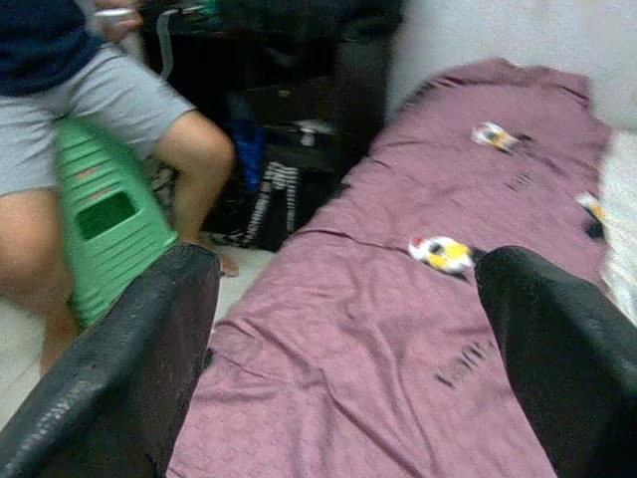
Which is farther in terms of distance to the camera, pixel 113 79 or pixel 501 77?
pixel 501 77

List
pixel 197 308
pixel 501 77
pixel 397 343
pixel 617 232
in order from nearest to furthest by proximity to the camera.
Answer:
pixel 197 308 < pixel 397 343 < pixel 617 232 < pixel 501 77

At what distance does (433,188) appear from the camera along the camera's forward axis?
834mm

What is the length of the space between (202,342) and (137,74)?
0.978 meters

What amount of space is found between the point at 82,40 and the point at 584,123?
1151 mm

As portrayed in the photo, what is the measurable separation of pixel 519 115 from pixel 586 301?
1101 mm

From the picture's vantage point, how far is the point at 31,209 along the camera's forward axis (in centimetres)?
73.1

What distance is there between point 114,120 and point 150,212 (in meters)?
0.281

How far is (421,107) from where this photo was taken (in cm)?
109.6

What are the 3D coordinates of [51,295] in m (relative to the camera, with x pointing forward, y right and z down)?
(0.808, -0.536, 0.118)

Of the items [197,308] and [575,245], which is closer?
[197,308]

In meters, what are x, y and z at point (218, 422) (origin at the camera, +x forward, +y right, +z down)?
(0.443, -0.110, 0.204)

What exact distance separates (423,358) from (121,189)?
871 millimetres

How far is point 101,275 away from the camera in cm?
103.9

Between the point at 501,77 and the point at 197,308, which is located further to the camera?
the point at 501,77

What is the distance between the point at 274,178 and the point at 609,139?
2.791ft

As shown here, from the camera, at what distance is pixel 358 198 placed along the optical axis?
2.674 feet

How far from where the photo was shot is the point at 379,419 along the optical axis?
429 millimetres

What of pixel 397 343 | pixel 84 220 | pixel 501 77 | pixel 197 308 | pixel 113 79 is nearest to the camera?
pixel 197 308

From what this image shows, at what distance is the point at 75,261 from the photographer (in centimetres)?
97.3

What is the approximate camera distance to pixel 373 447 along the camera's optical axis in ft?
1.353

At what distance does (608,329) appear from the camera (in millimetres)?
63

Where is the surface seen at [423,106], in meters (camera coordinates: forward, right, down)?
(1.097, 0.281, -0.352)
